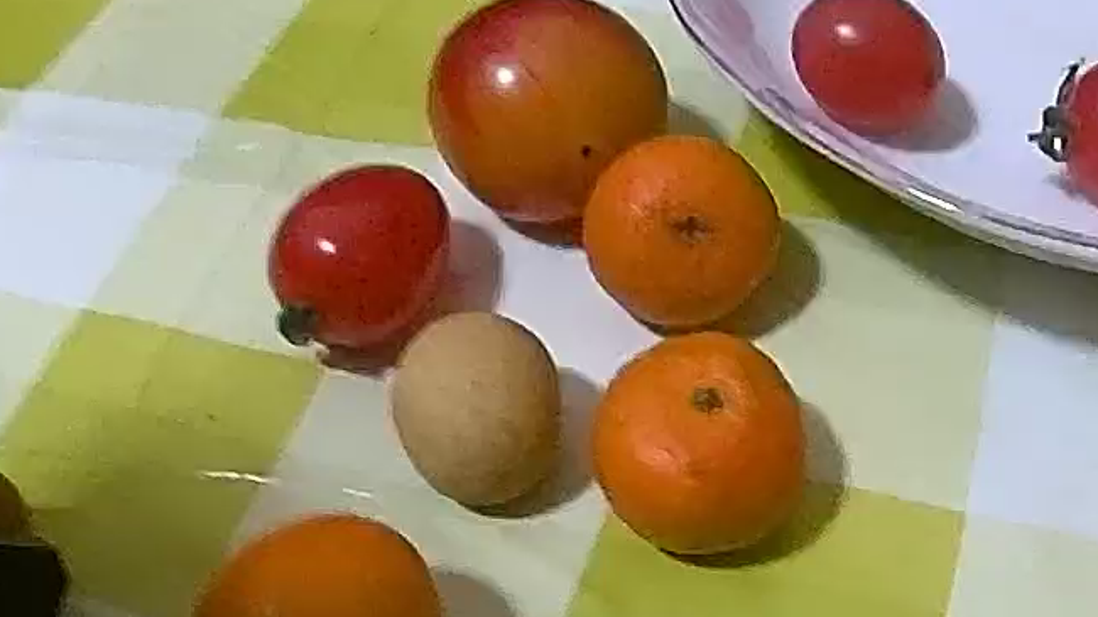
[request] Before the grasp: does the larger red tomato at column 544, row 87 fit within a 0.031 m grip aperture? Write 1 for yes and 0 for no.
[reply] 0
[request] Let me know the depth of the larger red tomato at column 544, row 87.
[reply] 0.211 m
